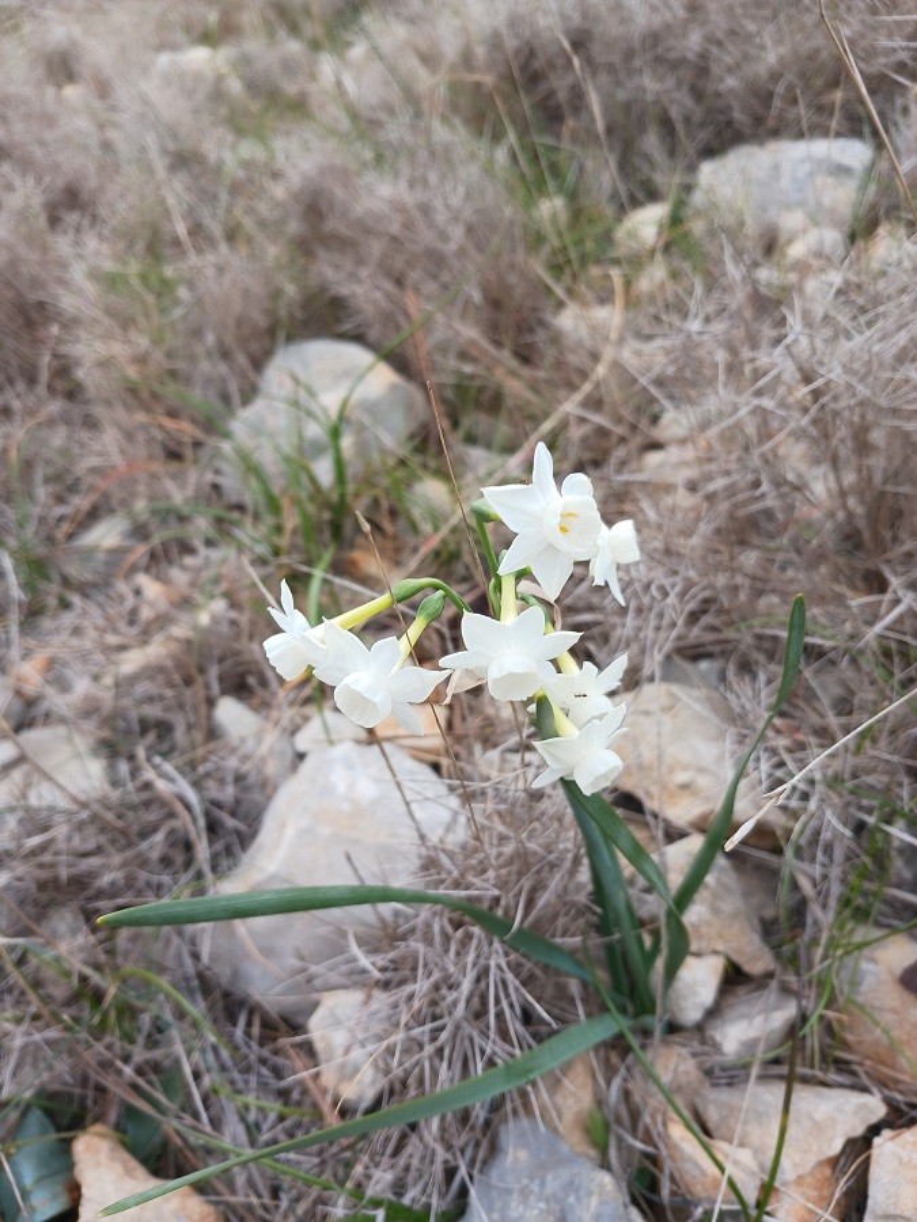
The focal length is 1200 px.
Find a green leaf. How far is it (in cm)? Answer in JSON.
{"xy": [415, 1108], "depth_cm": 19.9}
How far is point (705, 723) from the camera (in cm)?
29.1
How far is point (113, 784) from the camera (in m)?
0.321
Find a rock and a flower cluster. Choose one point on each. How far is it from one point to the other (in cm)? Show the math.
Rock: at (328, 852), depth ≈ 27.9 cm
Flower cluster: at (489, 638), depth ≈ 17.2 cm
Offset across the image ≈ 6.3 cm
Depth offset = 27.9 − 17.2 = 10.7 cm
Straight-line distance = √(offset across the image² + depth offset²) = √(6.3² + 10.7²) = 12.4 cm
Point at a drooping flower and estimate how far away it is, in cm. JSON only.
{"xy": [546, 523], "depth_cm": 17.7}
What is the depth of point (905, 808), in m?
0.256
